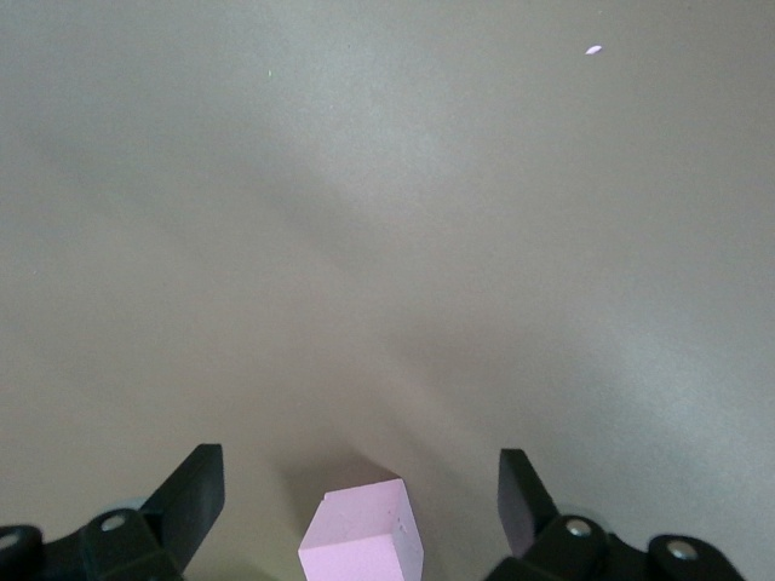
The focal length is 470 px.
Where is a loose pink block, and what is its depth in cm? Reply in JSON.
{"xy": [360, 533], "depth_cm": 28.7}
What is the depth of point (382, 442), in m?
0.338
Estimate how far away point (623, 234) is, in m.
0.300
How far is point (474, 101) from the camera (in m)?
0.301
